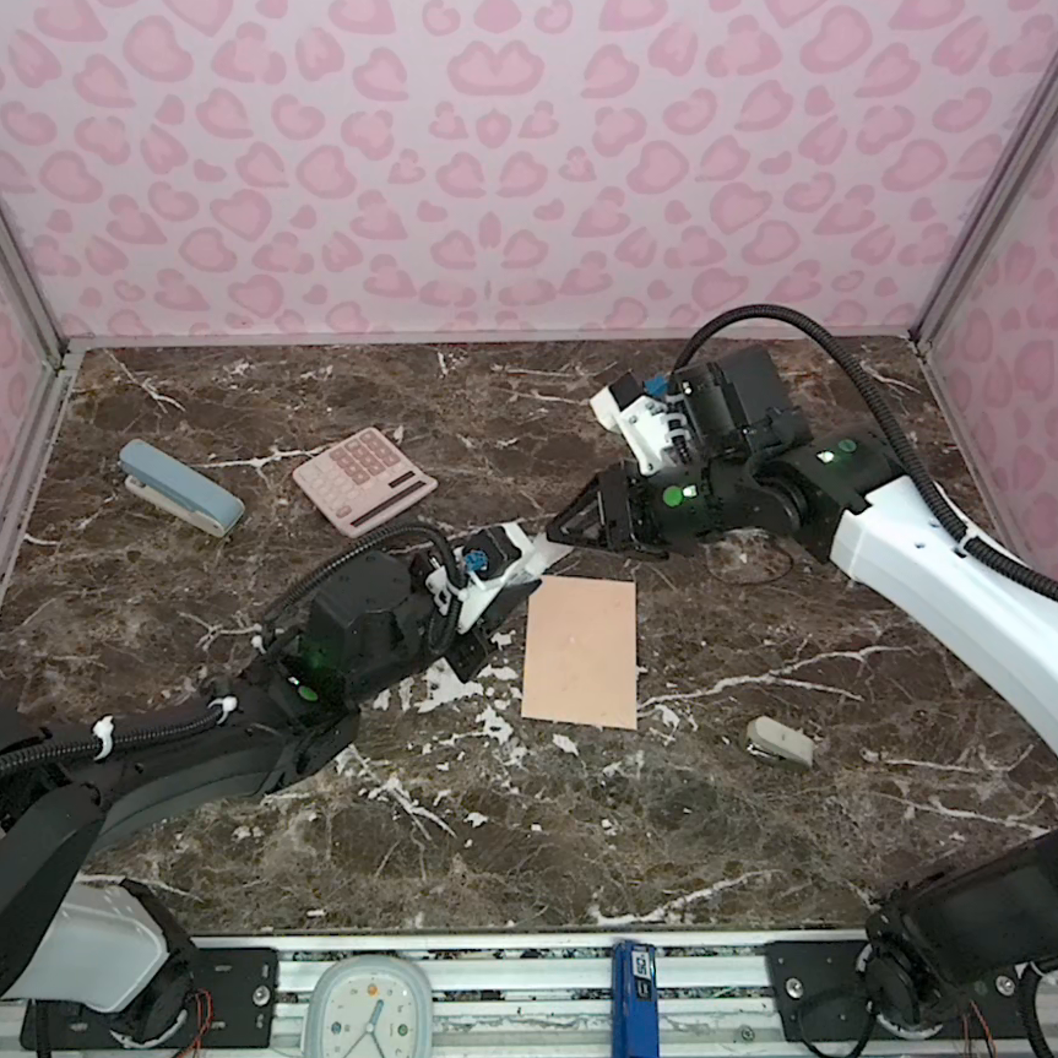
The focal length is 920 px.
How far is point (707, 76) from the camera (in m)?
0.993
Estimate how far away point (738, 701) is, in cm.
91.1
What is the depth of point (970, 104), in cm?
101.4
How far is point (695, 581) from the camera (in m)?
0.999
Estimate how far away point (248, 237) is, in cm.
114.8
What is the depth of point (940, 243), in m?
1.161
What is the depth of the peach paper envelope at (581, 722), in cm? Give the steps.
Physical size ≈ 11.1 cm
Endpoints: (524, 714), (638, 730)
Size in pixels = √((638 − 524)² + (730 − 714)²) = 115 px
Depth = focal length × physical size ÷ size in pixels = 920 × 11.1 ÷ 115 = 88.8 cm
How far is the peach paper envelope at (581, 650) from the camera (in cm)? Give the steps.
Physical size ≈ 15.8 cm
Endpoints: (581, 578), (581, 723)
Size in pixels = 723 − 578 = 145 px
Depth = focal length × physical size ÷ size in pixels = 920 × 15.8 ÷ 145 = 100.2 cm
